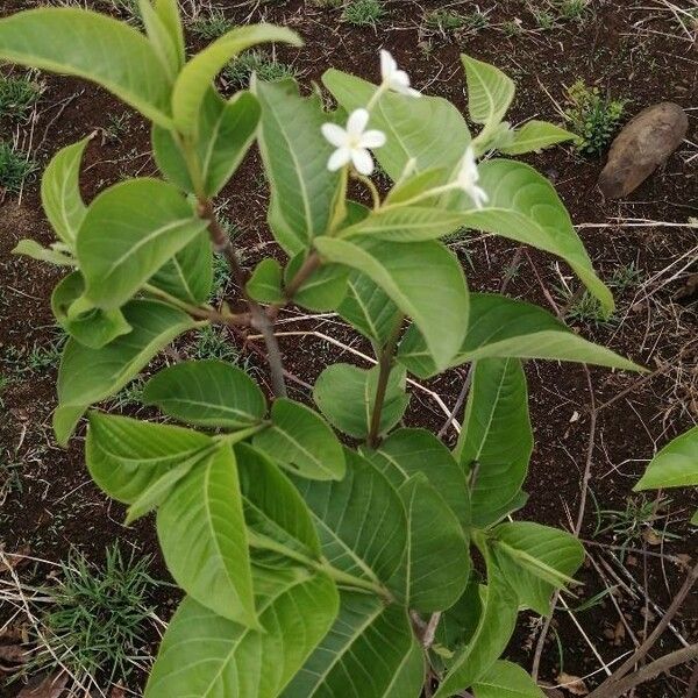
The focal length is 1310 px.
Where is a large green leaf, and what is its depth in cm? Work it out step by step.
Location: (510, 337)
Endpoints: (405, 335), (638, 368)
Apparent size = √((638 - 405)² + (368 - 335)²) = 235 px
Physical size ≈ 11.8 cm
Depth = focal length × physical size / apparent size = 1310 × 11.8 / 235 = 65.8 cm
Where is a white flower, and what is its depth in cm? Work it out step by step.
Location: (353, 142)
Endpoints: (348, 163), (361, 109)
Apparent size = √((361 - 348)² + (163 - 109)²) = 56 px
Physical size ≈ 2.4 cm
Depth = focal length × physical size / apparent size = 1310 × 2.4 / 56 = 56.1 cm
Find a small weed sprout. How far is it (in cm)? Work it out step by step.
Location: (98, 617)
Endpoints: (70, 669), (132, 554)
Apparent size = √((132 - 70)² + (669 - 554)²) = 131 px
Physical size ≈ 10.5 cm
Depth = focal length × physical size / apparent size = 1310 × 10.5 / 131 = 105.0 cm
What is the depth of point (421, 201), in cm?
56.4
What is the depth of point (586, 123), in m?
1.383
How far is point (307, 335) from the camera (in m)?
1.251
